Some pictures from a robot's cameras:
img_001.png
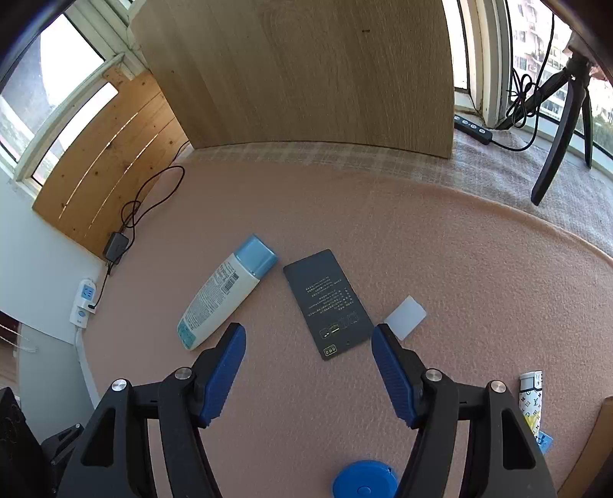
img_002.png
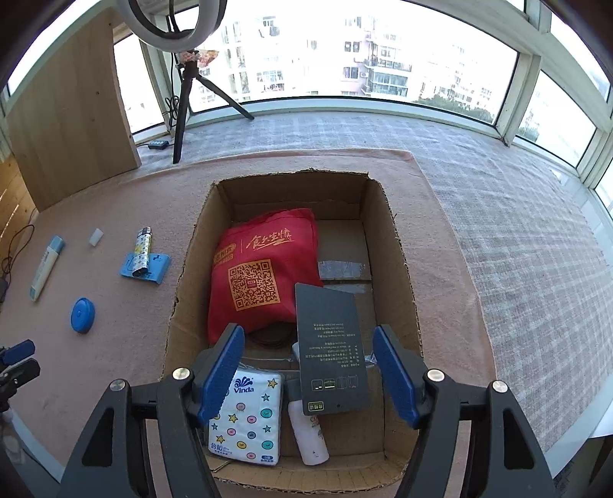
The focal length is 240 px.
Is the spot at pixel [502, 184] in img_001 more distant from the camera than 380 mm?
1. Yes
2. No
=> 2
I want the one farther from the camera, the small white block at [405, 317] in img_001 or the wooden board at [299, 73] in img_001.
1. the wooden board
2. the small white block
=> 1
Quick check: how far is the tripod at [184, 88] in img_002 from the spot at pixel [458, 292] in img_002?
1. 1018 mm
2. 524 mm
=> 2
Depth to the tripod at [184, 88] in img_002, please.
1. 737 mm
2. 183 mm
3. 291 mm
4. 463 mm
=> 3
